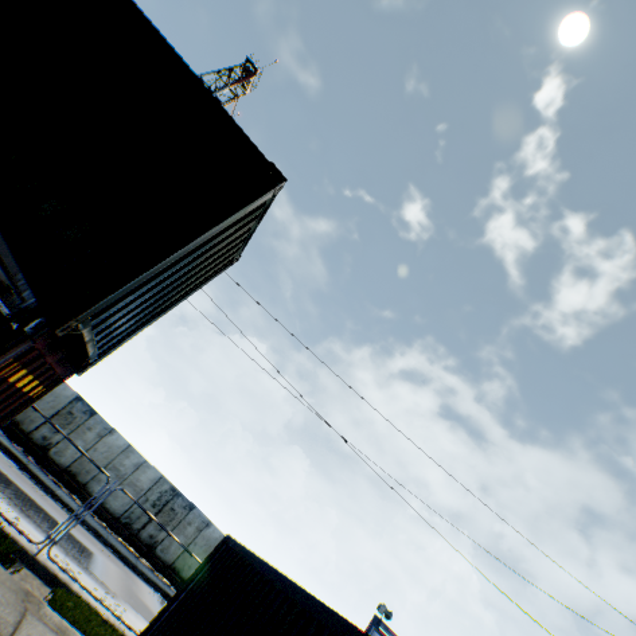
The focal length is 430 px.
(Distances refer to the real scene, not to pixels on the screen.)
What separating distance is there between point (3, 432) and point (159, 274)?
22429 millimetres

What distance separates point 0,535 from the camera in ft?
33.5

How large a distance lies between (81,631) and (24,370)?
761 cm

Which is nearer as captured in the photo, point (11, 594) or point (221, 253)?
point (221, 253)

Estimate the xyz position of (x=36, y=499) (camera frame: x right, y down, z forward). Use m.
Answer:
(-10.46, 6.81, 16.86)

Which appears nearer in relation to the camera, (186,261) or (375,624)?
(186,261)

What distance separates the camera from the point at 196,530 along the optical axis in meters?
24.0

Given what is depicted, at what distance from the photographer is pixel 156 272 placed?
4714 mm

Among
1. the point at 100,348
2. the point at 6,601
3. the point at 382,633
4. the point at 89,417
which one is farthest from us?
the point at 382,633

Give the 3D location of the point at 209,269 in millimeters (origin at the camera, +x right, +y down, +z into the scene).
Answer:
(-1637, -724, 6734)

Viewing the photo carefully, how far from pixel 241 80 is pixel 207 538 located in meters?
41.6

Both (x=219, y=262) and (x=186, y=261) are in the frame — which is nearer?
(x=186, y=261)

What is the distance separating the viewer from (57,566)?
11.1 meters

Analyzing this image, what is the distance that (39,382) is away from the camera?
5328 millimetres

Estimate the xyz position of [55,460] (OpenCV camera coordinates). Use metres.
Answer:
(-13.06, 7.17, 22.57)

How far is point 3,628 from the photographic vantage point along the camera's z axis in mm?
6716

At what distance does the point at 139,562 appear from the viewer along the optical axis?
21.2 metres

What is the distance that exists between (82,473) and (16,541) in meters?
13.6

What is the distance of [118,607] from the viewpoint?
1230cm

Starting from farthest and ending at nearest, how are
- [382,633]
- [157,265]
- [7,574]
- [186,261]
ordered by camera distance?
[382,633]
[7,574]
[186,261]
[157,265]

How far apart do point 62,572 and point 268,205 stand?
36.1 feet

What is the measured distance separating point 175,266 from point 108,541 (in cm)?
1978

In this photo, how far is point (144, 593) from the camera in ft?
57.7
